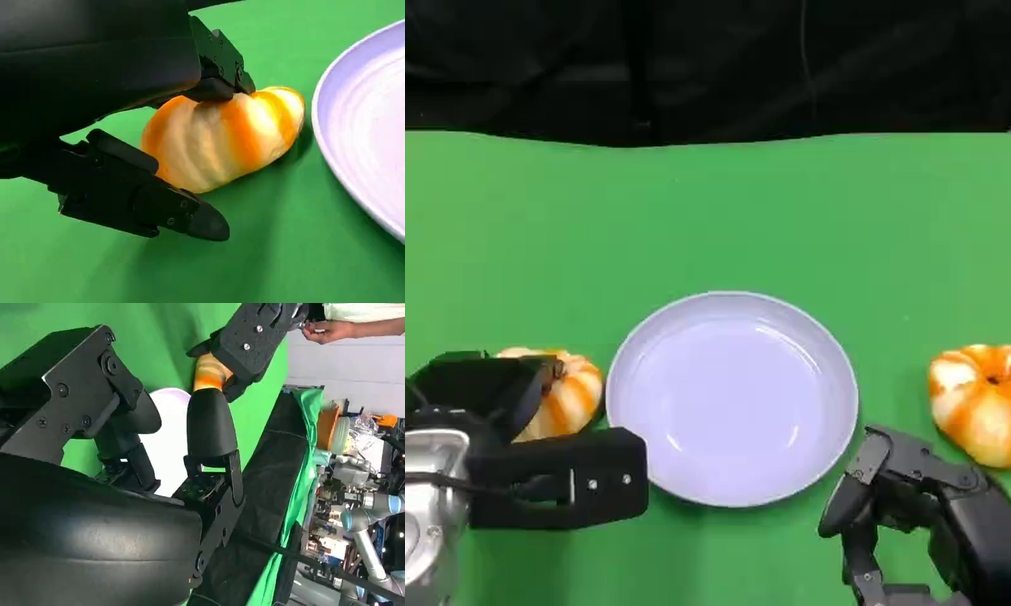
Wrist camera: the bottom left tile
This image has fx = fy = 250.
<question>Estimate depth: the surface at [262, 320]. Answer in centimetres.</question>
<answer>The depth is 25.4 centimetres.</answer>
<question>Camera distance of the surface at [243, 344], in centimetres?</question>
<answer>It's about 25.3 centimetres away.</answer>
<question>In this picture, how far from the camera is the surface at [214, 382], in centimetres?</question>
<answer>About 34.1 centimetres.</answer>
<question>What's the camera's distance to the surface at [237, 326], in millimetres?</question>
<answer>It's 250 millimetres away.</answer>
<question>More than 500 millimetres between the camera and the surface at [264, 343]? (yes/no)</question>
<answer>No.</answer>
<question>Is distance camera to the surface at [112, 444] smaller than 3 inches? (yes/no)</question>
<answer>No.</answer>
